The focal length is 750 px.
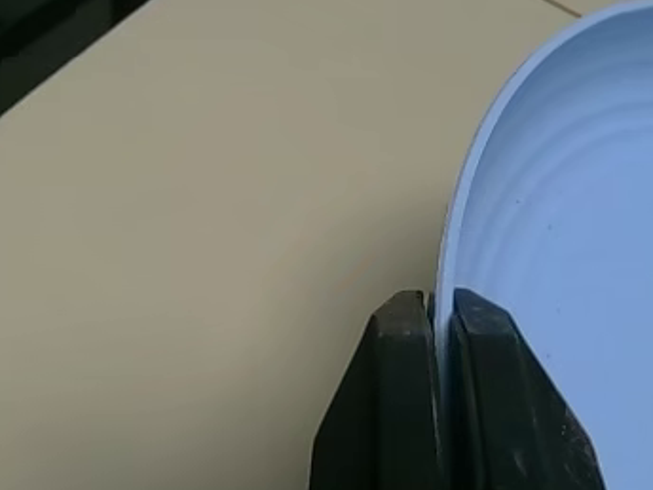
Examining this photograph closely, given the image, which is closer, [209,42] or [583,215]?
[583,215]

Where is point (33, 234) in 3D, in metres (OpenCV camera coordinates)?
(-0.090, -0.003, 0.235)

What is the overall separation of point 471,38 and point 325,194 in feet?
0.455

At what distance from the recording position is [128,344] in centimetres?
21.7

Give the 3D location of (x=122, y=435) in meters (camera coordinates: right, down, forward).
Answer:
(-0.054, 0.051, 0.199)

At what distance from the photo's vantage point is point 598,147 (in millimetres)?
168

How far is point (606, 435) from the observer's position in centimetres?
14.8

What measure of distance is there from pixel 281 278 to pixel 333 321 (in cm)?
2.3

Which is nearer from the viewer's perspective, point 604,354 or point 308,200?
point 604,354

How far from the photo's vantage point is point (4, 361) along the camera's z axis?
0.676ft

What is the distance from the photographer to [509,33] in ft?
1.218

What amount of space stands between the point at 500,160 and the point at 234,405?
0.106m

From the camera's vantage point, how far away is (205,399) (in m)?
0.211

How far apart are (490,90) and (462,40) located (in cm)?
3.5

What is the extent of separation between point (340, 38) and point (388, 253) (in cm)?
12.1

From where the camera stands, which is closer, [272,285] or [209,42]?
[272,285]

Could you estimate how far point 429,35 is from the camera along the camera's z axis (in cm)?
35.3

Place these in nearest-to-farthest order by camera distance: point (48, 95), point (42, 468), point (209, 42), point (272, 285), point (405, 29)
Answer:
point (42, 468) → point (272, 285) → point (48, 95) → point (209, 42) → point (405, 29)

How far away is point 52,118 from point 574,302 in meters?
0.194

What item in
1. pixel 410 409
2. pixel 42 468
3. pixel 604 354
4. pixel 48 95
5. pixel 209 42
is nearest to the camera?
pixel 410 409

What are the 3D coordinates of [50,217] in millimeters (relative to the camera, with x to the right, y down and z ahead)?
(-86, -9, 240)

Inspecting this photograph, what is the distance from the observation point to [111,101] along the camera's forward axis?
27.8 cm

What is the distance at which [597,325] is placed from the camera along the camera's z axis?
0.156 meters
